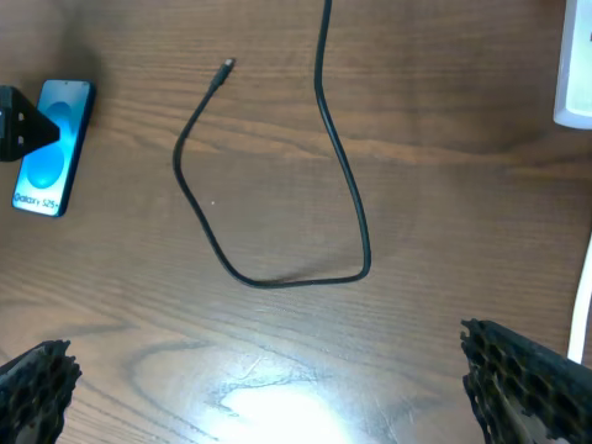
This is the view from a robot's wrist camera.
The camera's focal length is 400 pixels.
For alignment with the phone near x=43, y=185, would you move the gripper left or right? Tell me briefly. Answer: For the phone near x=43, y=185, it's left.
The phone near x=43, y=185 — how far ahead of the fingertips along the approach axis, in cm? Roughly is fine. Tell me briefly. Answer: 34 cm forward.
